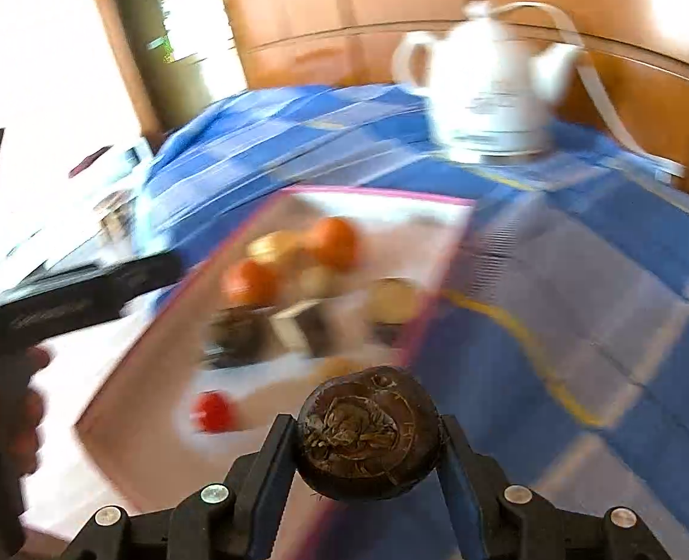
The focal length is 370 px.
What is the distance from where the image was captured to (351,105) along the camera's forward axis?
2.314 ft

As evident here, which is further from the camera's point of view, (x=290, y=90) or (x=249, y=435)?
(x=290, y=90)

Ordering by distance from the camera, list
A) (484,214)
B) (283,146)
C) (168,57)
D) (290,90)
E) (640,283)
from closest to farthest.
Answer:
(640,283) → (484,214) → (283,146) → (290,90) → (168,57)

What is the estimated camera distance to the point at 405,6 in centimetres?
58.2

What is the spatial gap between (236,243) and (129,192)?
188.5 centimetres

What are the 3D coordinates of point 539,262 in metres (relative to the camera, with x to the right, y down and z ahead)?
(0.143, -0.016, 0.245)

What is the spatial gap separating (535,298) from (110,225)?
2.235 metres

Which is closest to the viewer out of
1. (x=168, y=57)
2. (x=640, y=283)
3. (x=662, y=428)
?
(x=662, y=428)

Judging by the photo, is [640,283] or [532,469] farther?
[640,283]

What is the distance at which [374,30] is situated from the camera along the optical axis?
0.694m

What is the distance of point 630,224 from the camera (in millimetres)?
268

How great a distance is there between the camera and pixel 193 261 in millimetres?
354

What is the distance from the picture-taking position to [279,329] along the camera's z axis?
253mm

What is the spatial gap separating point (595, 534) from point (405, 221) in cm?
28.9

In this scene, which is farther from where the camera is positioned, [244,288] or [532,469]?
[244,288]

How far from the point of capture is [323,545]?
137 millimetres

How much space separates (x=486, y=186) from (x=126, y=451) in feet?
1.269

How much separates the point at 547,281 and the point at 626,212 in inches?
6.14

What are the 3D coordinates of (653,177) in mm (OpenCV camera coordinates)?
(376, -142, 328)

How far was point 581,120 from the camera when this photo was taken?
0.428m

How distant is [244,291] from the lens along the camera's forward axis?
25.7 cm

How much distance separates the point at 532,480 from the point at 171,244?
0.407 m

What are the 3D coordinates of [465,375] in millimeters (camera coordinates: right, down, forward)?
(64, 49, 183)
